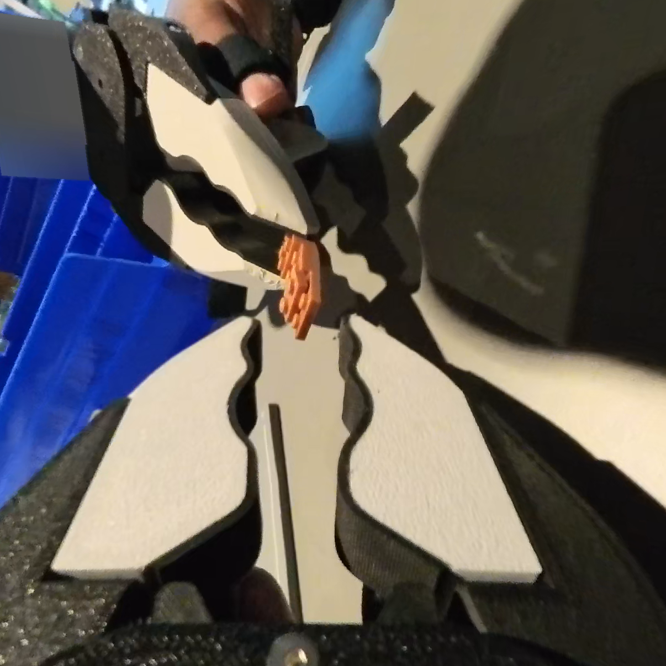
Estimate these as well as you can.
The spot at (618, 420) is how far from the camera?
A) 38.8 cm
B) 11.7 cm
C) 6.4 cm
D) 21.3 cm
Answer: B
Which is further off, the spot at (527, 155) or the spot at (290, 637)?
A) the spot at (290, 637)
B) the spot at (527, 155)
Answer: B
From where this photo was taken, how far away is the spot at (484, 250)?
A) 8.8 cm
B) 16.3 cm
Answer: B
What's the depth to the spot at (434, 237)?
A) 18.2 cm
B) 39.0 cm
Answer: A
